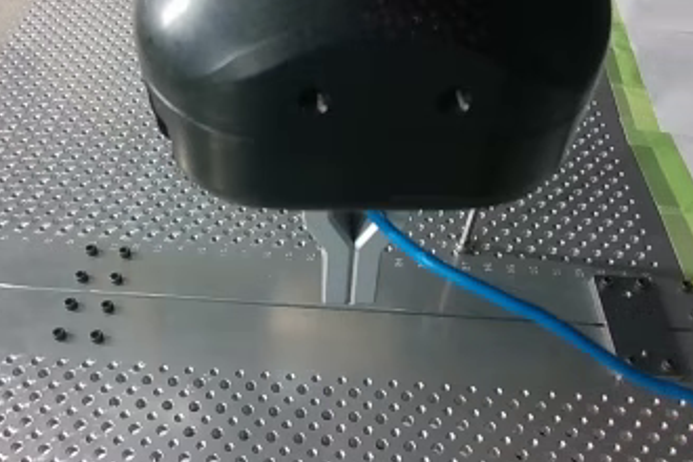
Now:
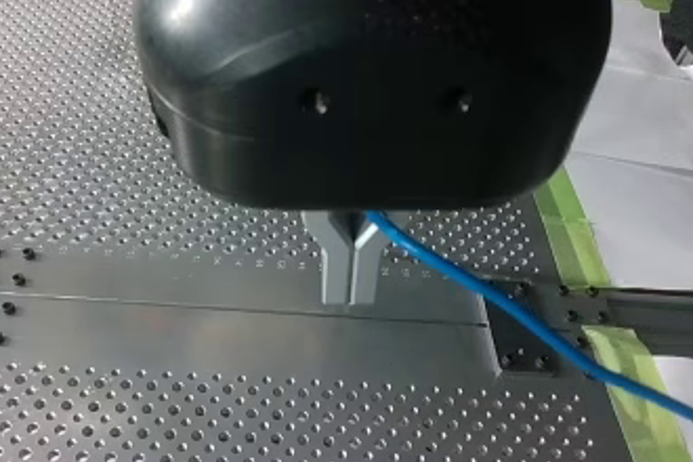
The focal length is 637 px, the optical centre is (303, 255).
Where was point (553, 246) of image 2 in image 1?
[672, 239]
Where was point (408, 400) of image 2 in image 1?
[520, 405]
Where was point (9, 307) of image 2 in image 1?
[108, 306]
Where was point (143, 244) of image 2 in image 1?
[235, 242]
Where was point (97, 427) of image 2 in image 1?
[198, 427]
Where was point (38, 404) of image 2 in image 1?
[140, 403]
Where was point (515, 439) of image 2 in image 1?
[642, 449]
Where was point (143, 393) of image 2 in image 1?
[242, 393]
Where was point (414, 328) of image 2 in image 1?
[523, 328]
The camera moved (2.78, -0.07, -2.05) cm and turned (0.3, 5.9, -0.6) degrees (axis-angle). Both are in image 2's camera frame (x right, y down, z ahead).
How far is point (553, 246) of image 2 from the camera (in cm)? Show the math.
Same point in image 1: (672, 239)
Lens distortion: small
Without the rotation = (672, 239) rotated by (-0.3, -5.9, 0.6) degrees = (589, 246)
Parallax in x = 589 - 553 = 36 px
Pixels from centre = 589 - 303 = 286 px
Depth = (focal length × move right - pixels from centre × move ahead) / parallax = (637 × 2.78 - 286 × (-2.05)) / 36 = (1770.86 - (-586.3)) / 36 = 2357.16 / 36 = 65.5 cm
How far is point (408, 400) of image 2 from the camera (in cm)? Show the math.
Same point in image 1: (520, 405)
Lens distortion: small
Without the rotation = (520, 405) rotated by (-0.3, -5.9, 0.6) degrees = (448, 406)
Parallax in x = 448 - 408 = 40 px
Pixels from centre = 448 - 303 = 145 px
Depth = (focal length × move right - pixels from centre × move ahead) / parallax = (637 × 2.78 - 145 × (-2.05)) / 40 = (1770.86 - (-297.25)) / 40 = 2068.11 / 40 = 51.7 cm
